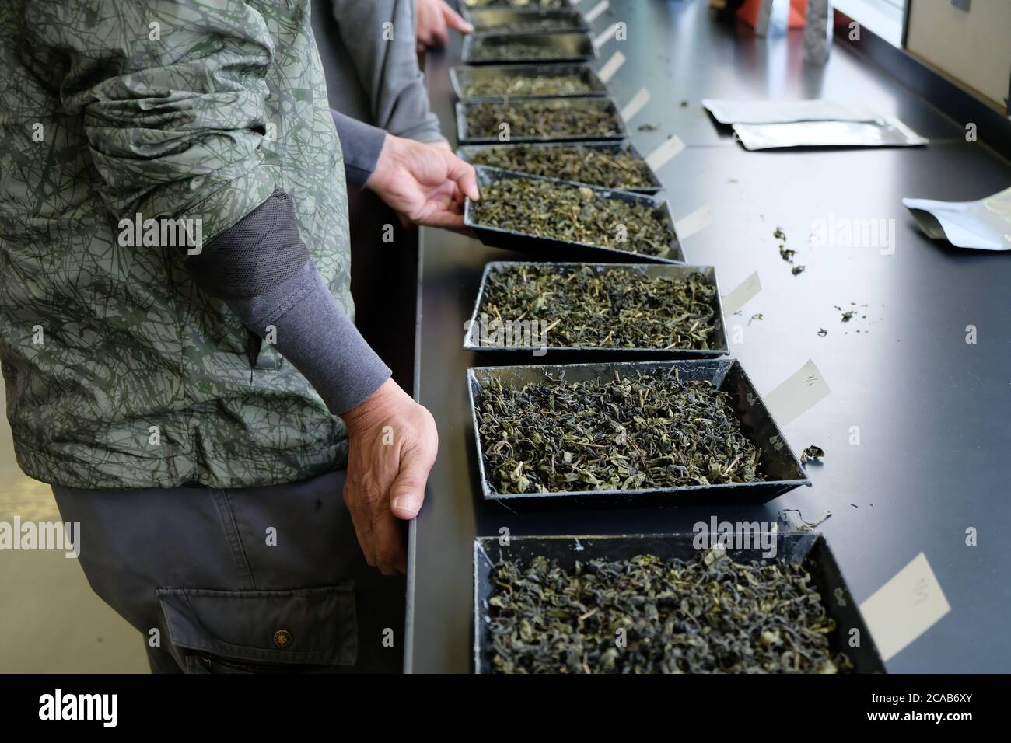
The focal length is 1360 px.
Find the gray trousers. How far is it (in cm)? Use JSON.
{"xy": [241, 577], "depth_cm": 125.6}
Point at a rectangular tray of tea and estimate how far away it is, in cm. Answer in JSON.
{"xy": [683, 626], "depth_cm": 91.3}
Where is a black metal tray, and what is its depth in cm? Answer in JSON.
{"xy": [680, 550], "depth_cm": 96.5}
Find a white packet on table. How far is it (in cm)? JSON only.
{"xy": [827, 134], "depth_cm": 173.7}
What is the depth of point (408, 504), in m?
1.04
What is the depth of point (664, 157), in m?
1.72
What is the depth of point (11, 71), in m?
0.98
